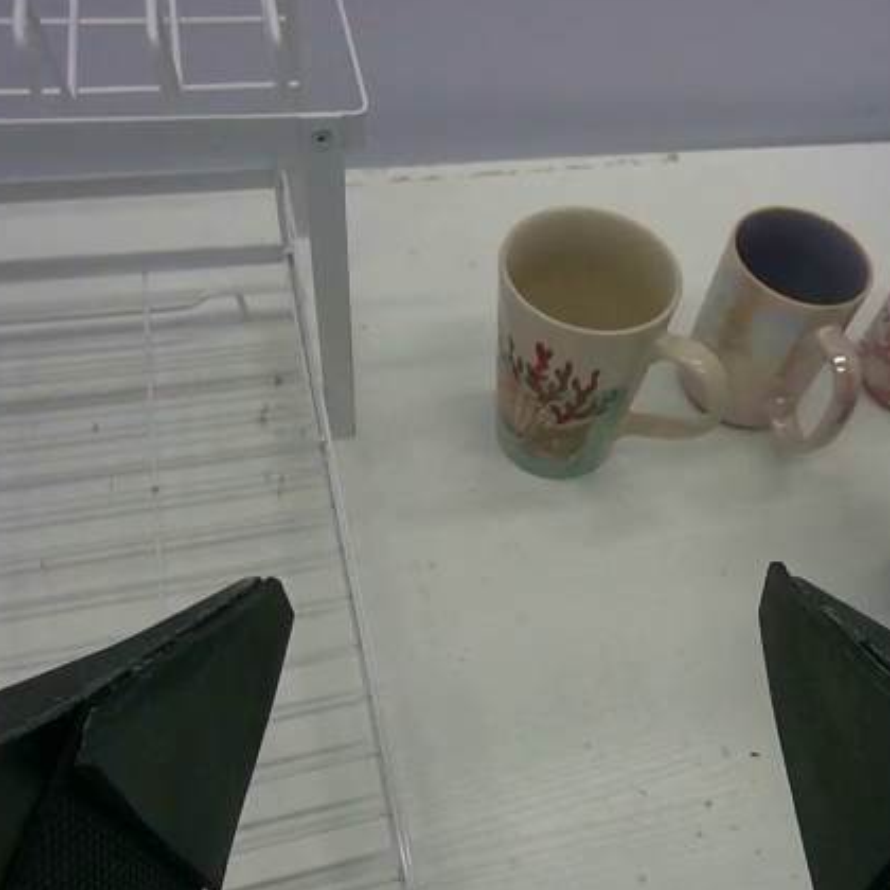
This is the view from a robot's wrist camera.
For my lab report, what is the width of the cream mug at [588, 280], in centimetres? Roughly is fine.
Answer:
10 cm
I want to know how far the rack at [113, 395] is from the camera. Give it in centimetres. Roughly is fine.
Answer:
49 cm
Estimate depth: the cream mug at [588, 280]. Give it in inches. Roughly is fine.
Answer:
18 in
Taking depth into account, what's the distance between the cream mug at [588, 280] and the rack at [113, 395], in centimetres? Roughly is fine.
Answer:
29 cm
